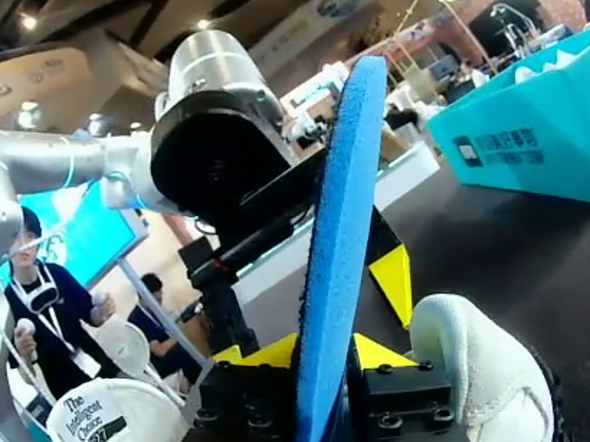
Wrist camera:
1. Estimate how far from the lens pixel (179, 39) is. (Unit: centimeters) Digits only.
503.5
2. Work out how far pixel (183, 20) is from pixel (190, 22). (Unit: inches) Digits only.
7.0
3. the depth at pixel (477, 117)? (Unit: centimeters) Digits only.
33.4
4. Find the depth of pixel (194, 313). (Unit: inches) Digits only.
72.8
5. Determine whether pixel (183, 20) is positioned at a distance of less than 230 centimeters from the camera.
no
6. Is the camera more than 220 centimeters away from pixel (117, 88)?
yes
